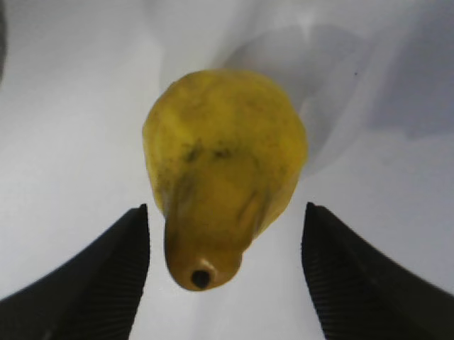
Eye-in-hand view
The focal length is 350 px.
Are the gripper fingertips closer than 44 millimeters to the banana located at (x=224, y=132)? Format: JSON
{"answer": true}
